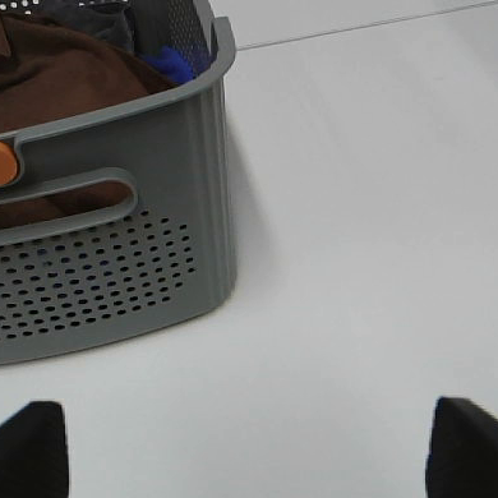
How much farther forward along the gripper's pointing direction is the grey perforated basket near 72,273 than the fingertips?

251mm.

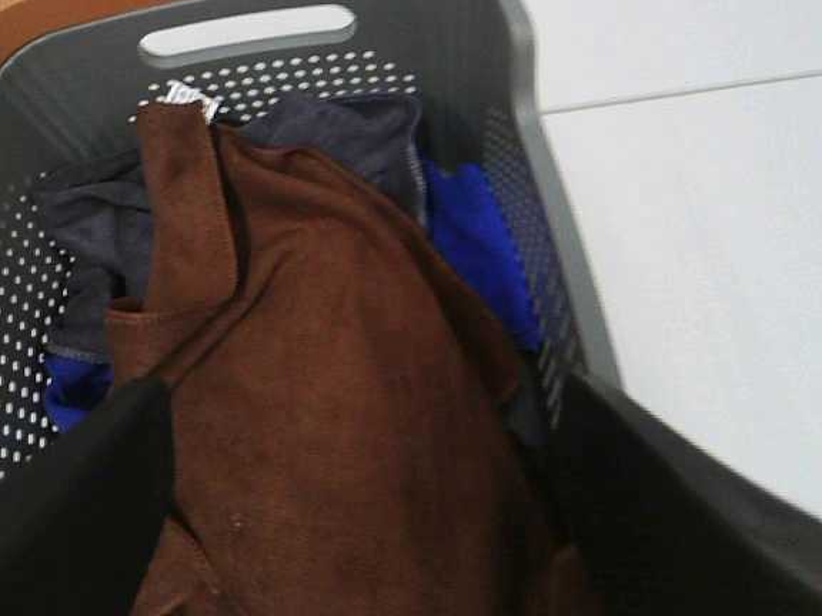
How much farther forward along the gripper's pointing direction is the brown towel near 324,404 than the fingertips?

178mm.

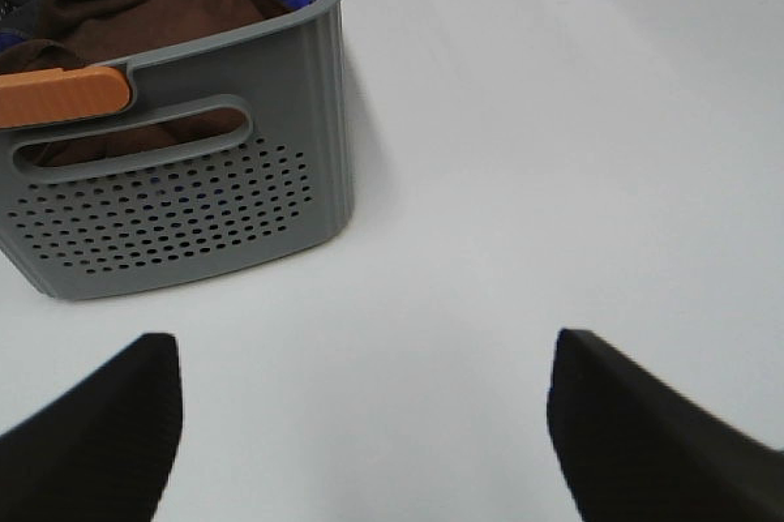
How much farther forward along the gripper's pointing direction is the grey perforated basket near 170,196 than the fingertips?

246mm.

